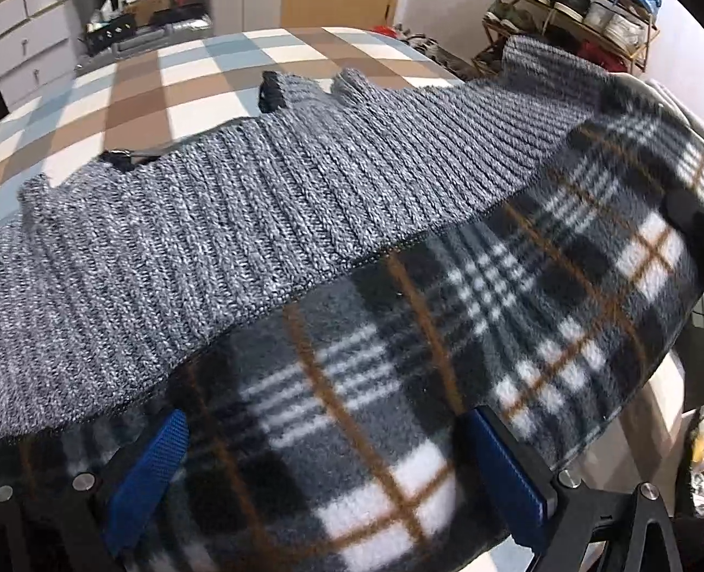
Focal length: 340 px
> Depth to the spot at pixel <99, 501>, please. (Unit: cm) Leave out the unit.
5.2
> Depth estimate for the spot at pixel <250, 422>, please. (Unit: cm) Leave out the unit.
10.5
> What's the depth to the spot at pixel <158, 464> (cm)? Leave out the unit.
8.0
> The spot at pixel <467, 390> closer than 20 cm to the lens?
yes
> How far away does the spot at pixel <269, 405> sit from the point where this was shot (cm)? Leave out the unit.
10.7
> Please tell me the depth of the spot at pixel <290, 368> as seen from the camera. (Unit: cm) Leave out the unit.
10.8
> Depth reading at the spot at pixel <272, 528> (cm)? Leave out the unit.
8.9
